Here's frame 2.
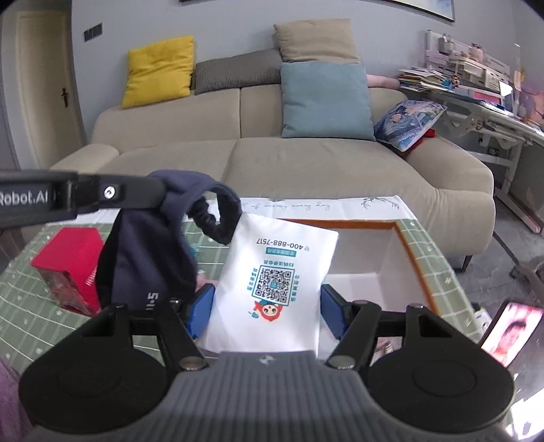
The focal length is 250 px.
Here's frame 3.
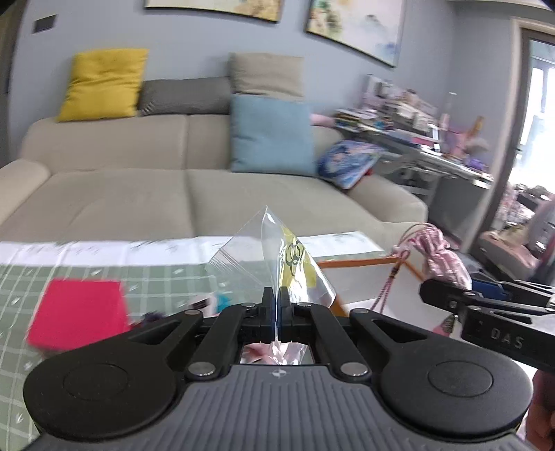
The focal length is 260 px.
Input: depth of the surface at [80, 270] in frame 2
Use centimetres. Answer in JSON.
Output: {"result_cm": 33.8}
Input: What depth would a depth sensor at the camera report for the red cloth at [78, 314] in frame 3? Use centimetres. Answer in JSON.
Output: {"result_cm": 22.4}
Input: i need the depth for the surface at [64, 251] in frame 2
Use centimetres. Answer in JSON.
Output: {"result_cm": 33.9}
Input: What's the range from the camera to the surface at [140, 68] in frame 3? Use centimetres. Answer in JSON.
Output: {"result_cm": 101.9}
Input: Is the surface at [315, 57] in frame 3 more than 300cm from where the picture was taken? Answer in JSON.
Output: {"result": false}
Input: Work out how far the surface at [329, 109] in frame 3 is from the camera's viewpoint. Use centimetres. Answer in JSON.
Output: {"result_cm": 157.2}
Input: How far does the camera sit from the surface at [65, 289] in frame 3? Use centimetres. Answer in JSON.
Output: {"result_cm": 24.7}
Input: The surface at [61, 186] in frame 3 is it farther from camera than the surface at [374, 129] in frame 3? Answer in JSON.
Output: {"result": false}
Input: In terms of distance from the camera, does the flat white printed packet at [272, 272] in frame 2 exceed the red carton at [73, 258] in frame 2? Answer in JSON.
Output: {"result": false}
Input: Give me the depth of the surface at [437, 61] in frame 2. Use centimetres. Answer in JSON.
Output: {"result_cm": 106.8}
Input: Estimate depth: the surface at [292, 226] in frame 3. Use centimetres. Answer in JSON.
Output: {"result_cm": 79.9}
